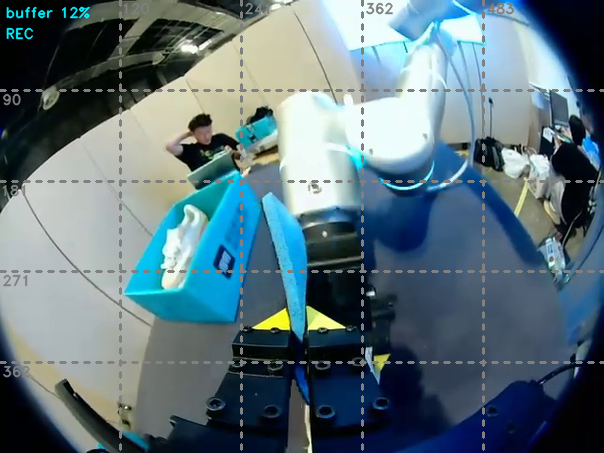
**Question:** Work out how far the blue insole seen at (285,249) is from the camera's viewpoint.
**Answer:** I'd say 9.8 cm.

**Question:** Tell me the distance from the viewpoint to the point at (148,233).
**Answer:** The point at (148,233) sits about 154.4 cm away.

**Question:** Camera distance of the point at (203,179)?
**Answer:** It's roughly 131.7 cm from the lens.

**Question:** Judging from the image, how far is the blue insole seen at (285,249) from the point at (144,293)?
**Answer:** I get 40.0 cm.

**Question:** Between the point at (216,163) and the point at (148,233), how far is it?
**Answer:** The distance is about 105.8 cm.

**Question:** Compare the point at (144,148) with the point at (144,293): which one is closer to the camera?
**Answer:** The point at (144,293) is closer to the camera.

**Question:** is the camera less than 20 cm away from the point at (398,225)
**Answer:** no

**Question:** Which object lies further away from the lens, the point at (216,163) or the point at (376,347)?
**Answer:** The more distant is the point at (216,163).

